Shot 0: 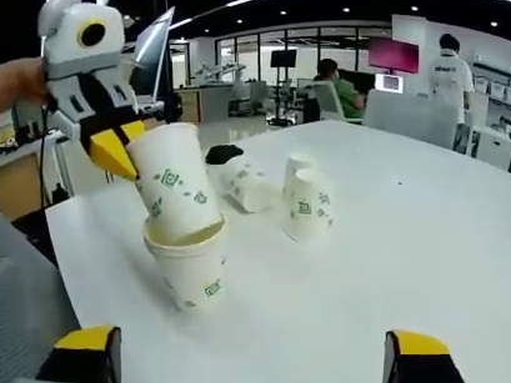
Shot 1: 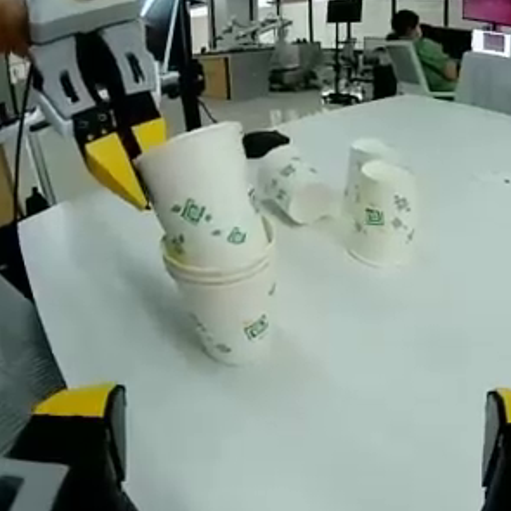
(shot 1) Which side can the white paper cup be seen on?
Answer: right
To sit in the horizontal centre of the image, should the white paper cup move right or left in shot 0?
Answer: right
